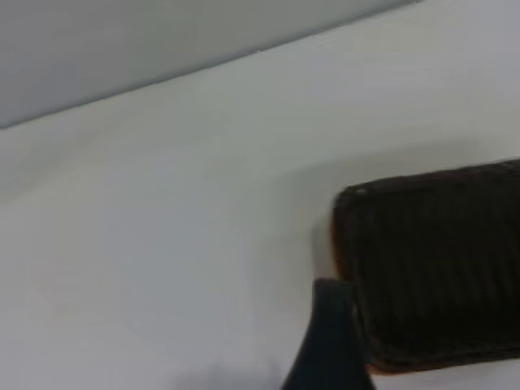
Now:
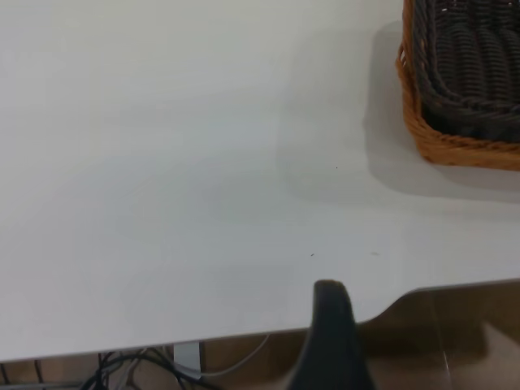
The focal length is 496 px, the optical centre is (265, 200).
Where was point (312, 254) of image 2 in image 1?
out of view
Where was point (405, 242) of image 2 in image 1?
out of view
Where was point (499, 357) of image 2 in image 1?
out of view
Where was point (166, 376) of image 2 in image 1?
out of view
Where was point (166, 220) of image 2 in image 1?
out of view
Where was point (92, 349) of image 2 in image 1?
out of view
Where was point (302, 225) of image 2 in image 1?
out of view
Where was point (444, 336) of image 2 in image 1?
out of view
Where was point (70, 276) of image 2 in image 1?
out of view
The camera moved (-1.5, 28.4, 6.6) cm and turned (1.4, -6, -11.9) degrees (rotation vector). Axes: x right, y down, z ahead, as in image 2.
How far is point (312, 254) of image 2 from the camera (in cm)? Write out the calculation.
Same point in image 1: out of view, so can't triangulate
Depth by eye ≈ 47.5 cm
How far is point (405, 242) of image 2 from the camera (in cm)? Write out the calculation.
Same point in image 1: out of view, so can't triangulate
Depth by eye ≈ 48.1 cm
